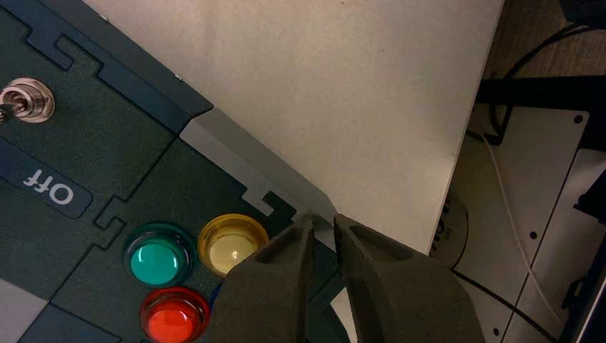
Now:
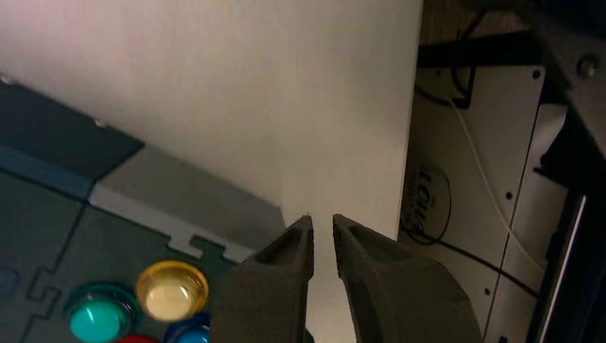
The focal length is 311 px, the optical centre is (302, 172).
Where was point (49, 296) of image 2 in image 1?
[114, 227]
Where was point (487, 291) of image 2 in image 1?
[495, 332]
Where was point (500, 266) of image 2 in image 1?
[515, 304]
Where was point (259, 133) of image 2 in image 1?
[322, 118]
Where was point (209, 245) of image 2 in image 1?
[281, 205]
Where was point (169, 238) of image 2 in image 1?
[244, 189]
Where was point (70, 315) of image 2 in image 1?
[131, 251]
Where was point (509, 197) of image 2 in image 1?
[533, 237]
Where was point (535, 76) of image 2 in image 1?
[577, 121]
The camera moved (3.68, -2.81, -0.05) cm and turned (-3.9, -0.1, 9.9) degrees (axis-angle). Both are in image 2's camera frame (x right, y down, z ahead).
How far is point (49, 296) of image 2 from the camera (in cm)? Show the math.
In image 1: (114, 227)
Lens distortion: small
Without the rotation = (114, 227) rotated by (3.9, 0.1, -9.9) degrees = (127, 236)
Shift in x = 127 − 49 = 78 px
Pixels from centre = 127 − 302 = -175 px
Depth = (focal length × move right − pixels from centre × move ahead) ÷ shift = (311 × 3.68 − (-175) × (-0.05)) ÷ 78 = (1144.48 − 8.75) ÷ 78 = 1135.73 ÷ 78 = 14.6 cm
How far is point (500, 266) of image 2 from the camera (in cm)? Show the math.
In image 1: (515, 304)
Lens distortion: small
Without the rotation = (515, 304) rotated by (3.9, 0.1, -9.9) degrees = (528, 243)
Shift in x = 528 − 500 = 28 px
Pixels from centre = 528 − 302 = 226 px
Depth = (focal length × move right − pixels from centre × move ahead) ÷ shift = (311 × 3.68 − 226 × (-0.05)) ÷ 28 = (1144.48 − (-11.3)) ÷ 28 = 1155.78 ÷ 28 = 41.3 cm
